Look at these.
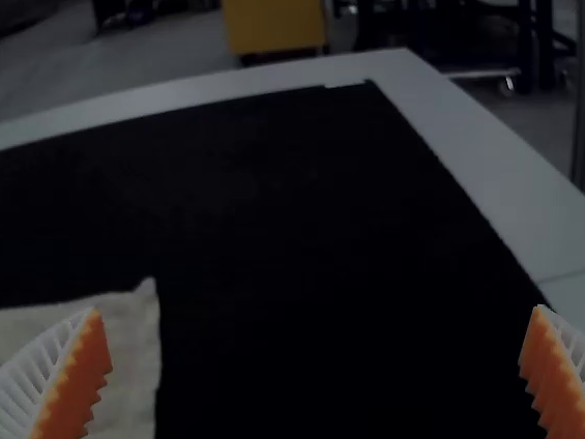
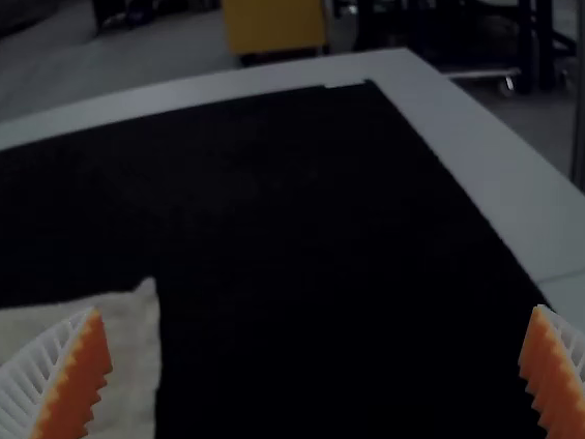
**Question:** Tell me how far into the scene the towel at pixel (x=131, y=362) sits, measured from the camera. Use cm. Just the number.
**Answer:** 38.0

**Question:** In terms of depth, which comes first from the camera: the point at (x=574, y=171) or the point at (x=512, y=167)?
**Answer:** point at (x=512, y=167)

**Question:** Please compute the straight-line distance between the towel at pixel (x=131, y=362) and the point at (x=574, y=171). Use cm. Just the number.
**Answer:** 93.8

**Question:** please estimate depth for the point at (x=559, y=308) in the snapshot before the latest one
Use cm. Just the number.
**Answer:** 38.2

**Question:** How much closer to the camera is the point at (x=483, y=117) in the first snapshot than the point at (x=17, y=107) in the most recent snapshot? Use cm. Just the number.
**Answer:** 348.1

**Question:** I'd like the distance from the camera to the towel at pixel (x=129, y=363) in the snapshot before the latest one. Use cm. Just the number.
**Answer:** 37.9

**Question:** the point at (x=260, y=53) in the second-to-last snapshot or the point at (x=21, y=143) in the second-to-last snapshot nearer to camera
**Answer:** point at (x=21, y=143) in the second-to-last snapshot

